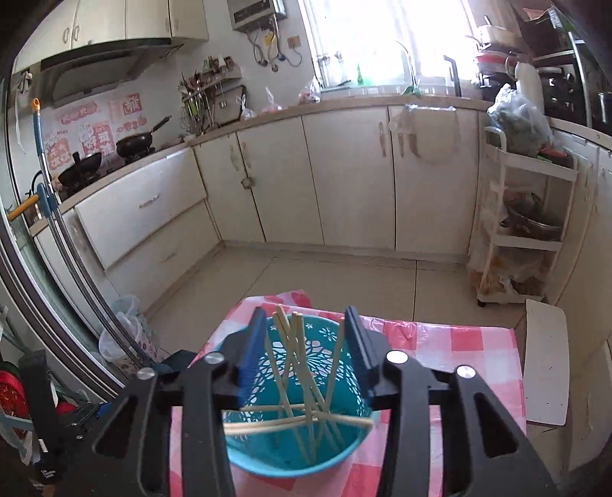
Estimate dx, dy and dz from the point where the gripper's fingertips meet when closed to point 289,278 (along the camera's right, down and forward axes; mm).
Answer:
(-88, 75, 1099)

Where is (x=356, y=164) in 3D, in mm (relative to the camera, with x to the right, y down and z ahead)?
(237, -431, 1027)

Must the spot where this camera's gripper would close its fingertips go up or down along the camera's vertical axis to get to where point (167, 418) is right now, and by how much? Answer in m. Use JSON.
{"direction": "down", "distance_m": 0.021}

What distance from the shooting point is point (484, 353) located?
0.252 meters

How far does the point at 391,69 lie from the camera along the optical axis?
1.099 metres

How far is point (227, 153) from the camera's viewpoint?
1.230m

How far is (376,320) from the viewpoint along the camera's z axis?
1.182 ft

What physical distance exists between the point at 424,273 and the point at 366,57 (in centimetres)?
141.4

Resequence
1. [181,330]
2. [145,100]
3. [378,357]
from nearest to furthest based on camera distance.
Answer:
[378,357] < [181,330] < [145,100]

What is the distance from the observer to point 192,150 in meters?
1.282

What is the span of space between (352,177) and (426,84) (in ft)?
2.923

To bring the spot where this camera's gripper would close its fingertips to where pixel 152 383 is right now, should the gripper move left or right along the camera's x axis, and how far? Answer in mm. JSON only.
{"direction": "left", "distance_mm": 53}

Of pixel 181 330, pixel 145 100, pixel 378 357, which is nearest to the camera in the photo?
pixel 378 357

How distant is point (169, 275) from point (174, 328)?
40.5 centimetres

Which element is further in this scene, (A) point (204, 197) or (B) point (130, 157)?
(A) point (204, 197)

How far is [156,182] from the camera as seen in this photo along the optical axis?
42.46 inches

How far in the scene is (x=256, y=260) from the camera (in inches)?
55.84

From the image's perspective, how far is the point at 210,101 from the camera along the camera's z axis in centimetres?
144.5

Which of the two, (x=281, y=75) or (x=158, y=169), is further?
(x=281, y=75)

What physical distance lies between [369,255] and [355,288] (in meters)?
0.267

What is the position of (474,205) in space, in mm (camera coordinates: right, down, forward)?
(810, -248, 900)

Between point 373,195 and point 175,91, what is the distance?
6.184ft

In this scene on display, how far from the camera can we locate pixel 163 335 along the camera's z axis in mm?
996

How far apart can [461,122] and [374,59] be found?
850 millimetres

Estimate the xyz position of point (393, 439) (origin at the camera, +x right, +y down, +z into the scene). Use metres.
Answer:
(0.023, 0.048, 0.045)

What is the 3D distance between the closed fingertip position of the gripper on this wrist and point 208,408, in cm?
8.2

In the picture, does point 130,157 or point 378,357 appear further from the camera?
point 130,157
